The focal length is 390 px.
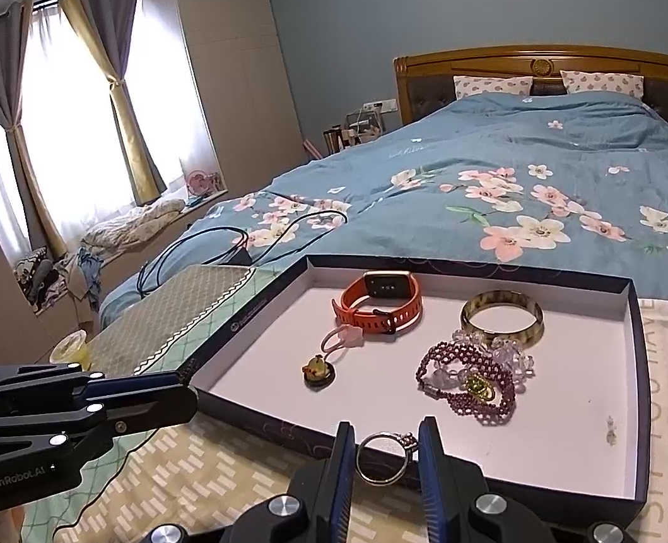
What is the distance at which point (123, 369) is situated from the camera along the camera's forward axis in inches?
13.83

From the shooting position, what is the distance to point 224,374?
29.9cm

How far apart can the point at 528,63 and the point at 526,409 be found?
2.162m

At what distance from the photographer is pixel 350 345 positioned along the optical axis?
0.289 metres

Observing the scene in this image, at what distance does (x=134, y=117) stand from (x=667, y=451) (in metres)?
2.816

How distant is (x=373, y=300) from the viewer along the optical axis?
1.111 ft

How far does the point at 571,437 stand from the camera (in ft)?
0.539

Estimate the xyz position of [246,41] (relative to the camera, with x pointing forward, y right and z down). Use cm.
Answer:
(243.8, -67.5, -169.7)

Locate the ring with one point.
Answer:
(385, 457)

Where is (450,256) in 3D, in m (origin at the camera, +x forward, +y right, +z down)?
(0.508, 0.155, -0.022)

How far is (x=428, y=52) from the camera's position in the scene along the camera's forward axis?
2.100 m

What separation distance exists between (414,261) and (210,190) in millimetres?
2469

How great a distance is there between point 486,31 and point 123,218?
239.0 centimetres

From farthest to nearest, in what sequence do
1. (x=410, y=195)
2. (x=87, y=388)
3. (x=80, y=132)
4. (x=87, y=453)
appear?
1. (x=80, y=132)
2. (x=410, y=195)
3. (x=87, y=388)
4. (x=87, y=453)

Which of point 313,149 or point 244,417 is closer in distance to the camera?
point 244,417

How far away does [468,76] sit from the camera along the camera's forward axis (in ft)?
6.324

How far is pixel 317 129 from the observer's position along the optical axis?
2898 mm

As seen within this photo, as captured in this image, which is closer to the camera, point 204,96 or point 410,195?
point 410,195
